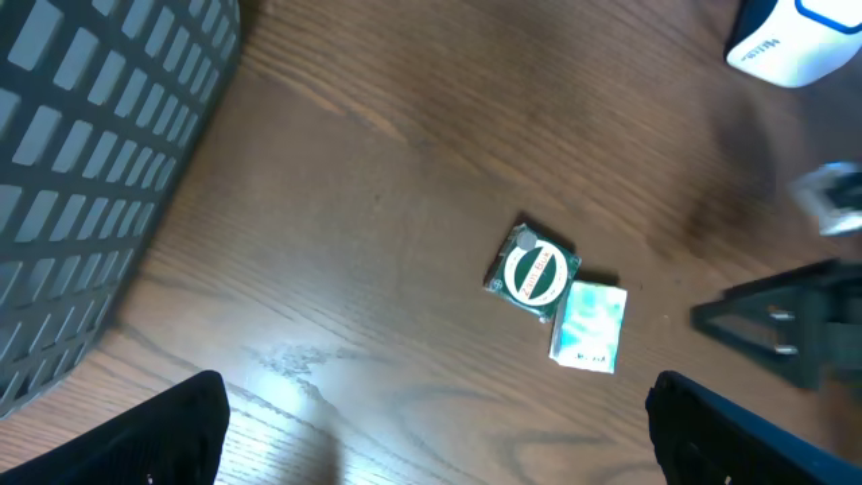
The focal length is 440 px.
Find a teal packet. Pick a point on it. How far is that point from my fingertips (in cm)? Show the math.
Where the fingertips would meet: pixel (430, 398), depth ≈ 9.5 cm
Teal packet: pixel (590, 325), depth ≈ 37.8 cm
Forward = object depth - fingertip depth = 37.8 - 9.5 = 28.3 cm
Right of the fingertips ≈ 13.5 cm
Down from the fingertips ≈ 3.7 cm
Distance = √(forward² + right² + down²) = √(28.3² + 13.5² + 3.7²) = 31.6 cm
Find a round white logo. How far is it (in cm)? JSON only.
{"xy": [535, 271], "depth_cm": 37.7}
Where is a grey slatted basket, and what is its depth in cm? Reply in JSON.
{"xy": [93, 160], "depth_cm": 22.5}
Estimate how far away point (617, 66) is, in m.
0.414
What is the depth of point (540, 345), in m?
0.402
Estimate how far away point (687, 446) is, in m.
0.079
